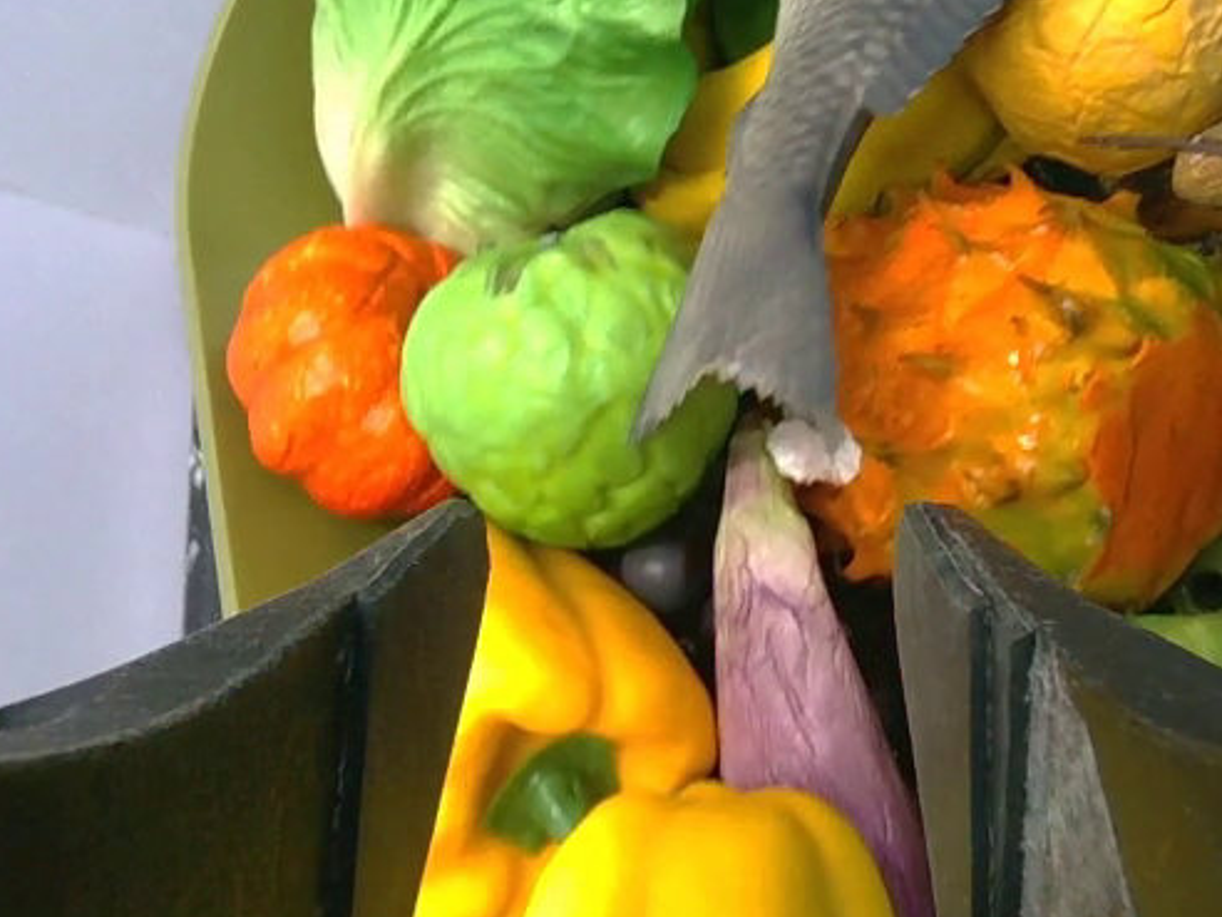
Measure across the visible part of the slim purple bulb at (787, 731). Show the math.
Real span: about 3.1 cm
Edges: (722, 757), (870, 700)
Apparent span = sqrt((870 - 722)^2 + (757 - 700)^2) = 159 px
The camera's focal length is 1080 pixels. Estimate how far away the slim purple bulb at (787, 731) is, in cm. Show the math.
Depth = focal length * real span / apparent span = 1080 * 3.1 / 159 = 21.1 cm
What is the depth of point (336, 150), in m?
0.299
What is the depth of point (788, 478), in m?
0.229
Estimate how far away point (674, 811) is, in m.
0.171
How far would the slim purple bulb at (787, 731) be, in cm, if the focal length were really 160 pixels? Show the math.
Depth = focal length * real span / apparent span = 160 * 3.1 / 159 = 3.1 cm
